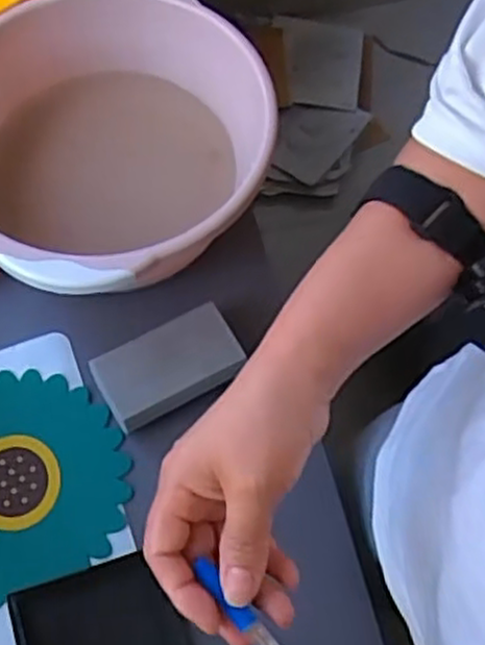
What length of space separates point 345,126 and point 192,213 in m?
0.92

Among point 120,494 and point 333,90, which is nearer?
point 120,494

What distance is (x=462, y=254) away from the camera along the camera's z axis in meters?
0.41

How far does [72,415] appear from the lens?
57.1 cm

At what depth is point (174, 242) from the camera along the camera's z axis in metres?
0.52

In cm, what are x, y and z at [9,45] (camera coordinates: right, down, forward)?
(-19.6, -23.6, 60.2)

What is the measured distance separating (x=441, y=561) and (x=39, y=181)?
46.0 cm

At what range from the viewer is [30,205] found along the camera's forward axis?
67.5 centimetres

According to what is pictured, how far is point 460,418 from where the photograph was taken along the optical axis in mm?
453

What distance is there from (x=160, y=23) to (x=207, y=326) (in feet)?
0.88

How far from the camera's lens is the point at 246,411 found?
38.0 cm

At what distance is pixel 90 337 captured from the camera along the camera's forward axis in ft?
1.95

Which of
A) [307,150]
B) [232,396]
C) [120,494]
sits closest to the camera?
[232,396]

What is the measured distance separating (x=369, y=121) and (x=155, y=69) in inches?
37.68

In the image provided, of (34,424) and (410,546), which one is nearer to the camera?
(410,546)

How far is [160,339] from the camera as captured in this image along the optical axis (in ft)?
1.85

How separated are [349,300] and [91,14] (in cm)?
38.2

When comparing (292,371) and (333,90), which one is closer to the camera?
(292,371)

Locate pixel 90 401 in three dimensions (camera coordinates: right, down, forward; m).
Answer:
(-0.120, 0.062, 0.577)

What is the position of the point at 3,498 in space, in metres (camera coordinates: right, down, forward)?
(-0.178, 0.132, 0.543)

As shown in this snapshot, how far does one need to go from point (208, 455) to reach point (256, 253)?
11.86 inches

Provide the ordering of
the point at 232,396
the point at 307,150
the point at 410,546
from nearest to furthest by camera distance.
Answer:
1. the point at 232,396
2. the point at 410,546
3. the point at 307,150

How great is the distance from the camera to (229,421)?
37.8 cm
